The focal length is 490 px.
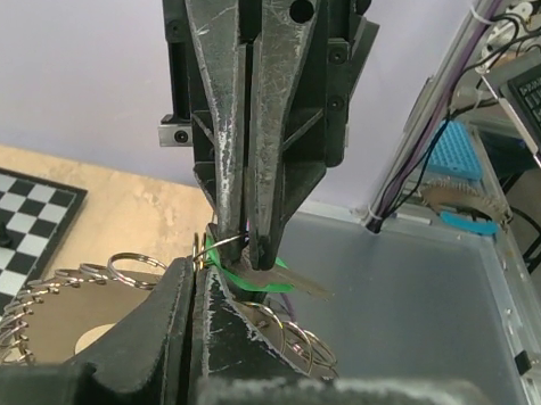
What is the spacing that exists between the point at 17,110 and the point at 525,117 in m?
0.813

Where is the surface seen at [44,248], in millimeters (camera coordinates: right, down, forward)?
(-343, 70, 714)

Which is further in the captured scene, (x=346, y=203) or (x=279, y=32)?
(x=346, y=203)

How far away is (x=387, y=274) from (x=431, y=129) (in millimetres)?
260

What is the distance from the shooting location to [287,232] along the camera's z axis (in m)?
0.889

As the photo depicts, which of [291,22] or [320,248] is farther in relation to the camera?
[320,248]

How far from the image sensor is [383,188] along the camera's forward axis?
895mm

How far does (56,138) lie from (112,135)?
11.3cm

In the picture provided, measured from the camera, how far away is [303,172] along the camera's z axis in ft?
0.617

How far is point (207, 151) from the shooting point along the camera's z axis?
195mm

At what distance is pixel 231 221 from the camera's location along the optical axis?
0.132 meters

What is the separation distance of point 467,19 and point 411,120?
17.2 centimetres

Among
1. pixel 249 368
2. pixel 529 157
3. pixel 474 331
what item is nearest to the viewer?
pixel 249 368

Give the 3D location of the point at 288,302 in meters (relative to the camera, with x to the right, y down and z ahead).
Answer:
(0.026, 0.154, 0.770)

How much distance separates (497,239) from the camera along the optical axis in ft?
3.312

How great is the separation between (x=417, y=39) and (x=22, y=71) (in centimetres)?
64.6

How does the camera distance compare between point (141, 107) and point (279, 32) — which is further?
point (141, 107)

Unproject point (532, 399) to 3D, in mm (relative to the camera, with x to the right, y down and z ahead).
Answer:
(385, 292, 767)

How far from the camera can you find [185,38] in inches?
7.10

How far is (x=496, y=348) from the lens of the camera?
0.822m

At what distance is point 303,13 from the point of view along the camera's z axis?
0.157m

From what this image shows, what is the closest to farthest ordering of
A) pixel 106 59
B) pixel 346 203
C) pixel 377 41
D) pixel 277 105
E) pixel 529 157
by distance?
pixel 277 105, pixel 377 41, pixel 106 59, pixel 346 203, pixel 529 157

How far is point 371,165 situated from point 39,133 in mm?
619
